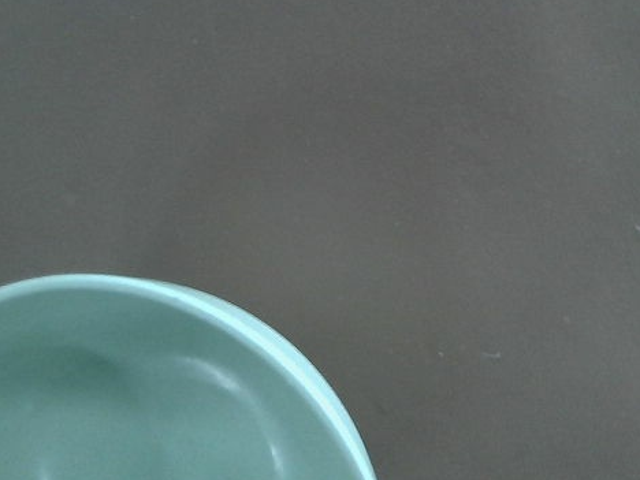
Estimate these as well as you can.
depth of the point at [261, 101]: 0.193 metres
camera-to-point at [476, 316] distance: 0.194 metres
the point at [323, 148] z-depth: 0.192 metres
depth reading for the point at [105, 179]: 0.207 metres
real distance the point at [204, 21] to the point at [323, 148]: 0.053 metres
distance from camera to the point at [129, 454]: 0.193 metres
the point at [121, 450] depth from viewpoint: 0.193 metres
